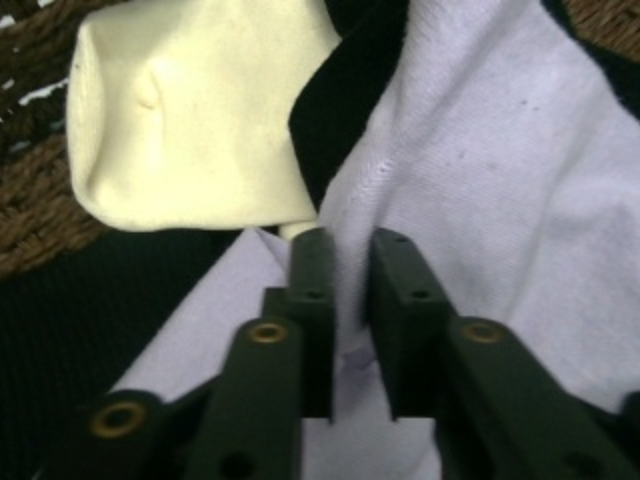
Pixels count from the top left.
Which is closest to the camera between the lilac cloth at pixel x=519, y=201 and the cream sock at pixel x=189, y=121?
the lilac cloth
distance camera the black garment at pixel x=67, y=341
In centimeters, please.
12.1 centimeters
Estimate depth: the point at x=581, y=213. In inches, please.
4.8 inches
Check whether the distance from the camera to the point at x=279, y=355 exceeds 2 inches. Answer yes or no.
yes
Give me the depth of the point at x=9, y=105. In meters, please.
0.136 meters
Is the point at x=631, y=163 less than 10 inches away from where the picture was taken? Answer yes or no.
yes
